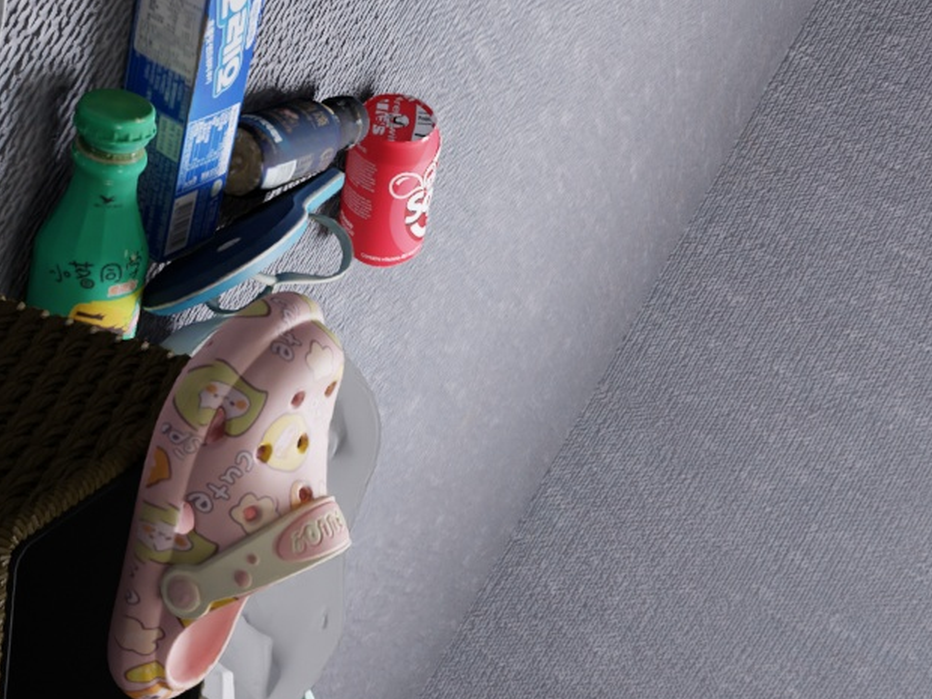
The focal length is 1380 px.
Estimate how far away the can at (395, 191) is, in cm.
114.6
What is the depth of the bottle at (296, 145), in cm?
97.5
